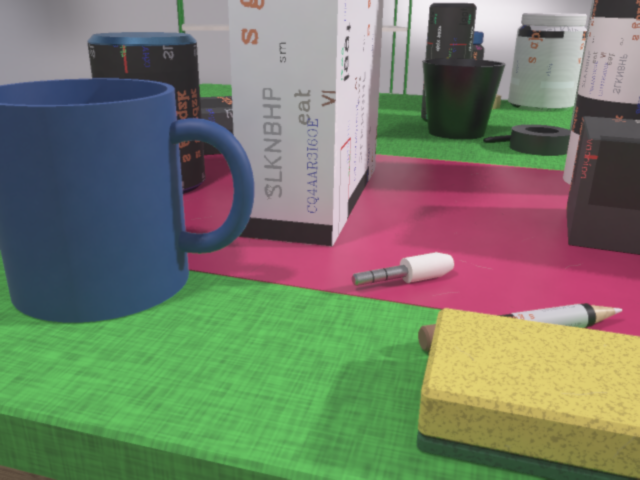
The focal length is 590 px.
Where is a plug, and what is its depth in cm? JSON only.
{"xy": [409, 269], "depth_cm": 29.7}
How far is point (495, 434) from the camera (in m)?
0.178
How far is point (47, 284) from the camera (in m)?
0.254
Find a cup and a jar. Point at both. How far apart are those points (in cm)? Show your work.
Cup: pixel (460, 96), depth ≈ 59.6 cm
Jar: pixel (547, 61), depth ≈ 75.8 cm
Difference across the image ≈ 17.4 cm
Depth difference = 75.8 − 59.6 = 16.2 cm
Total distance = √(difference across the image² + depth difference²) = √(17.4² + 16.2²) = 23.8 cm
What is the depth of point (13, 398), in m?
0.212
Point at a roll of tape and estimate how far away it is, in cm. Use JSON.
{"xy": [540, 141], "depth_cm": 55.4}
